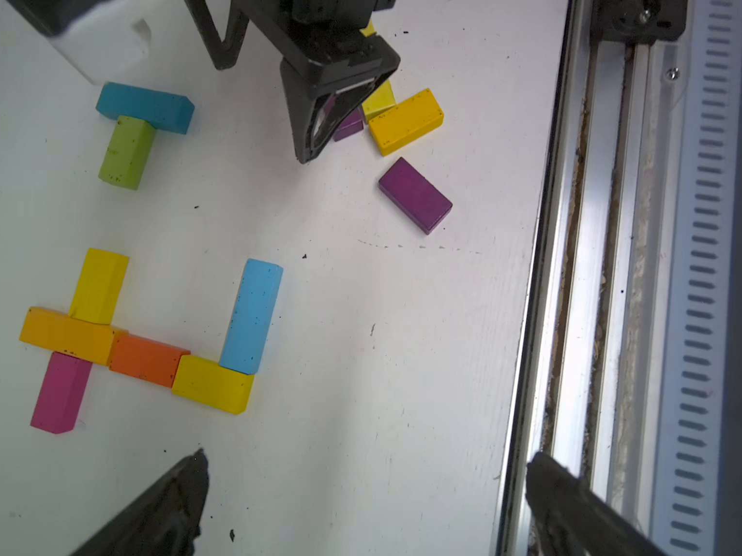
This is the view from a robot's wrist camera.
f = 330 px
What's the camera depth reading for the joined blocks at (x=147, y=359) (mm)?
=> Looks like 274mm.
The light blue block at (x=251, y=317) — how wide is it in reality (mm)?
=> It's about 32mm across.
What depth does the camera see the light blue block at (x=251, y=317) at (mm)?
=> It's 269mm away.
